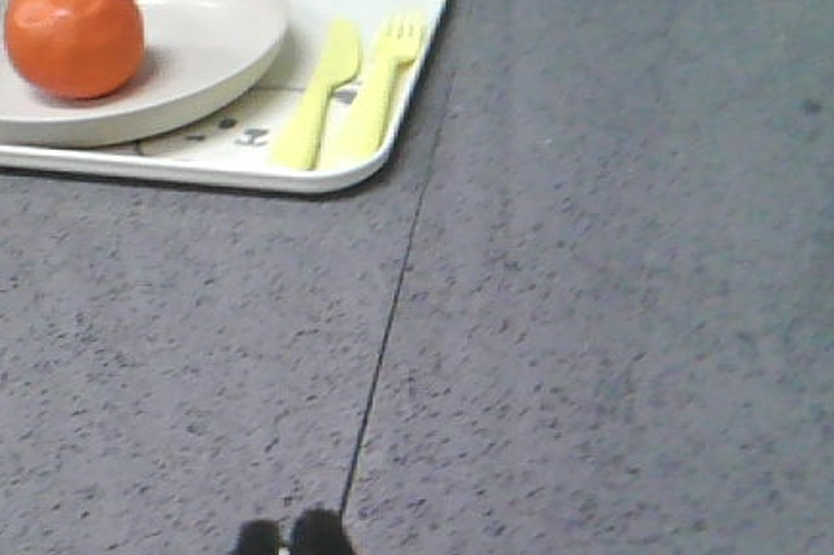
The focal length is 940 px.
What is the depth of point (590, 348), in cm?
33.8
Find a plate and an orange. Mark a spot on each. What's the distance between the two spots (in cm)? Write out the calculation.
Plate: at (216, 16), depth ≈ 57.9 cm
Orange: at (73, 29), depth ≈ 46.2 cm
Difference across the image ≈ 7.6 cm
Depth difference = 57.9 − 46.2 = 11.7 cm
Straight-line distance = √(difference across the image² + depth difference²) = √(7.6² + 11.7²) = 14.0 cm
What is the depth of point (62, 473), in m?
0.310
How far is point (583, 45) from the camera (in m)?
0.523
